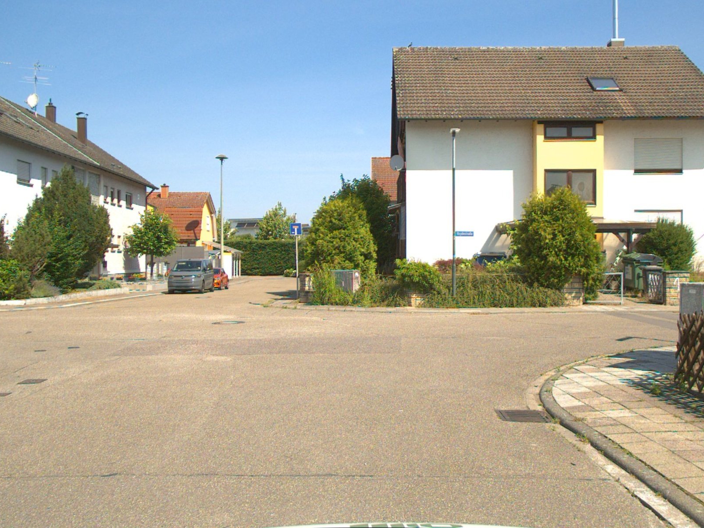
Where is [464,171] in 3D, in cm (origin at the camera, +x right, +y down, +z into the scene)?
(460, -358, 2881)

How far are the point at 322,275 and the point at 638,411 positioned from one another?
23.1 metres

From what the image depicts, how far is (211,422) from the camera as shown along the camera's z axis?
6795 millimetres

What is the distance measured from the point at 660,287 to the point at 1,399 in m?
19.7

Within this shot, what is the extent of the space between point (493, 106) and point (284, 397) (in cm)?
2289

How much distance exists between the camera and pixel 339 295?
929 inches

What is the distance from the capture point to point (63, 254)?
97.7ft

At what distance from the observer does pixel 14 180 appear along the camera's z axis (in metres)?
31.3

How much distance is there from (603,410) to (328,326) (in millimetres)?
9402

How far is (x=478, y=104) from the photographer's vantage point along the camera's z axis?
28.7 meters

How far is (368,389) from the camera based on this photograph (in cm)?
846

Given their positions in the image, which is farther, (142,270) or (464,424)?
(142,270)

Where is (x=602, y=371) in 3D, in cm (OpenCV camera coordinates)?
(327, 133, 922)

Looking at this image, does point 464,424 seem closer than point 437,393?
Yes

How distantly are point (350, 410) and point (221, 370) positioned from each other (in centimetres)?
304

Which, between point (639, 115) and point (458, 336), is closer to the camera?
point (458, 336)

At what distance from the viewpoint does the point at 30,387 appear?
29.2 ft

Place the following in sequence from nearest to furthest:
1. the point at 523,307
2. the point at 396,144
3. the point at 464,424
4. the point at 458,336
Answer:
the point at 464,424 → the point at 458,336 → the point at 523,307 → the point at 396,144

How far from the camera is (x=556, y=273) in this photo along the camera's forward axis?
21590 mm

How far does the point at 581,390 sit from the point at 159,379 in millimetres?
5192

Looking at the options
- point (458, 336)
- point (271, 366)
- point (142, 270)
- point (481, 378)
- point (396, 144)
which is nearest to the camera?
point (481, 378)

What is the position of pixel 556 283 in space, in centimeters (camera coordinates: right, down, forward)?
(629, 58, 2171)

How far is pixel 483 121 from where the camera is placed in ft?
93.2
